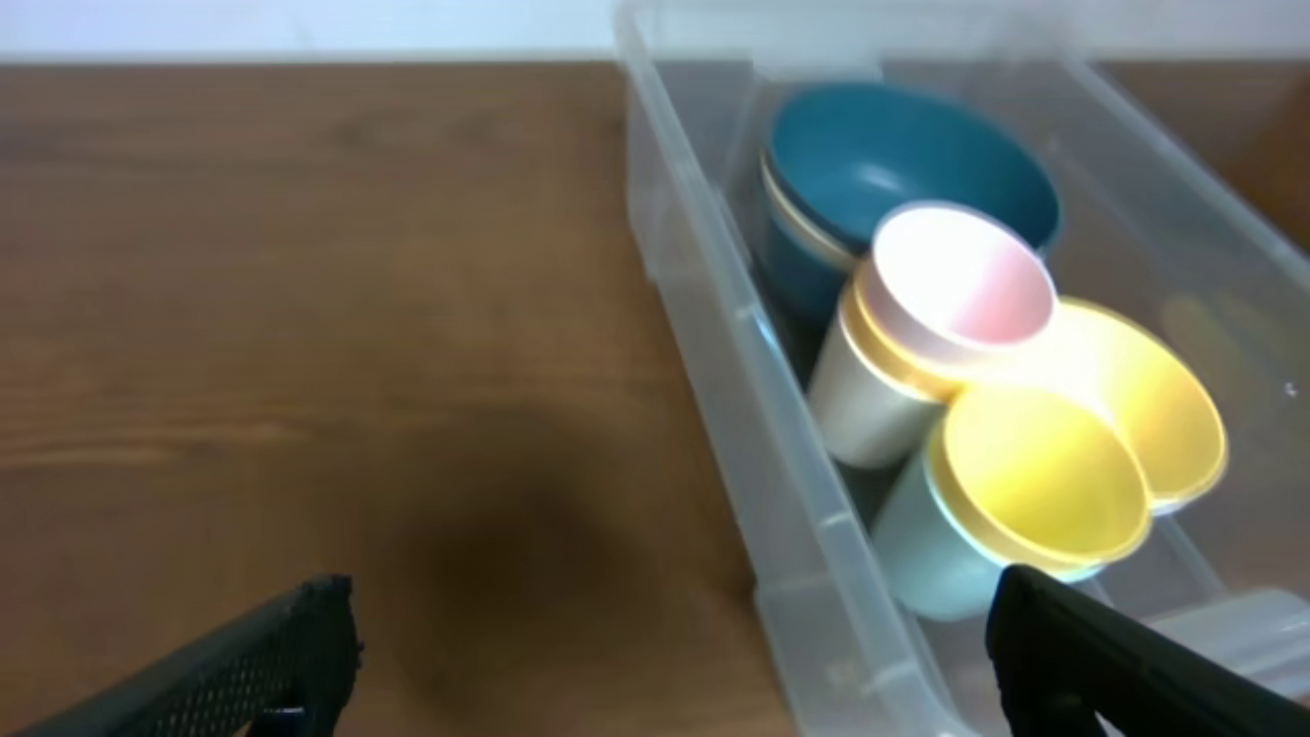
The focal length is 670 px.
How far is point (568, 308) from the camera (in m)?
0.397
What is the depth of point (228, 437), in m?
0.322
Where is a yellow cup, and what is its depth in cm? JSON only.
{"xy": [1098, 361], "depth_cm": 36.9}
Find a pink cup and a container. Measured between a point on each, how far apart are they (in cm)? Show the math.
Pink cup: at (956, 285), depth ≈ 27.7 cm
Container: at (1167, 252), depth ≈ 34.6 cm
Difference in the image plane ≈ 14.6 cm
Depth difference = 34.6 − 27.7 = 6.9 cm
Distance = √(difference in the image plane² + depth difference²) = √(14.6² + 6.9²) = 16.1 cm
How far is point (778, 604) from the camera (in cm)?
30.6
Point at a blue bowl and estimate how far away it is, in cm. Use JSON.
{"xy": [875, 146], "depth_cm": 42.8}
